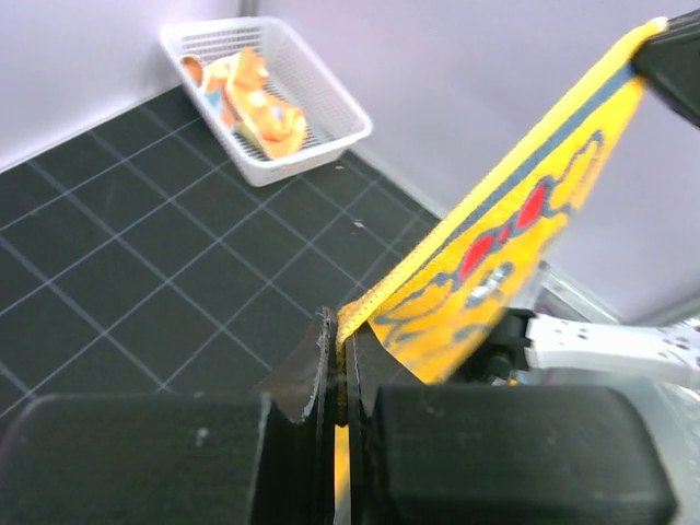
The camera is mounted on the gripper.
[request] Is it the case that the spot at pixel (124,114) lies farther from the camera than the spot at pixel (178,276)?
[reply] Yes
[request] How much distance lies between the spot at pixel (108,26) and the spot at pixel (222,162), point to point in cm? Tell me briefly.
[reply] About 25.6 centimeters, straight-line.
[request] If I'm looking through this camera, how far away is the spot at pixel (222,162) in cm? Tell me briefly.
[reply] Approximately 76.6 centimeters.
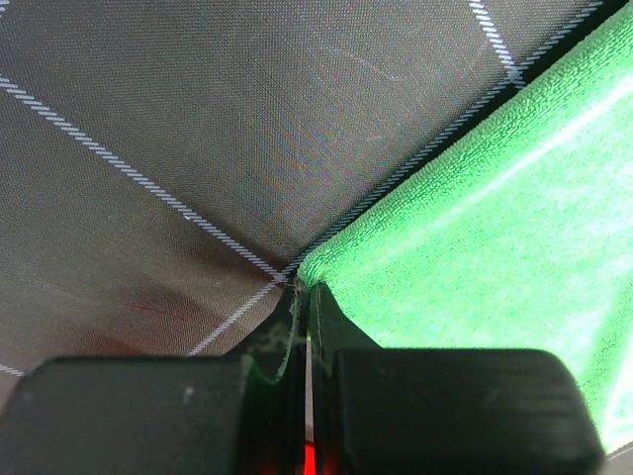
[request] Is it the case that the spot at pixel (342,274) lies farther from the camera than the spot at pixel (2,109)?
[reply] Yes
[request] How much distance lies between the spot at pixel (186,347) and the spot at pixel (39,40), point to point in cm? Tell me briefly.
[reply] About 12.0 centimeters, straight-line.
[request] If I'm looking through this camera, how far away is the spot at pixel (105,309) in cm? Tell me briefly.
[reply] Approximately 14.9 centimeters.
